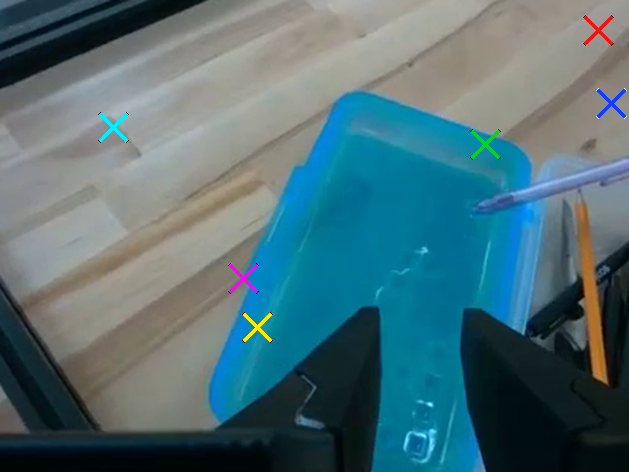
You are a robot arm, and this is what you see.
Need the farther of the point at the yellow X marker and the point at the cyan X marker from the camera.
the point at the cyan X marker
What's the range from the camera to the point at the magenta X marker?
0.301 m
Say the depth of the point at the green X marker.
0.329 m
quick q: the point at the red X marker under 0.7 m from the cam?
yes
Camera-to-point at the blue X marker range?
0.343 m
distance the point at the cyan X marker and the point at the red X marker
0.379 m
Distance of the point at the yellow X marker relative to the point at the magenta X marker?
0.030 m
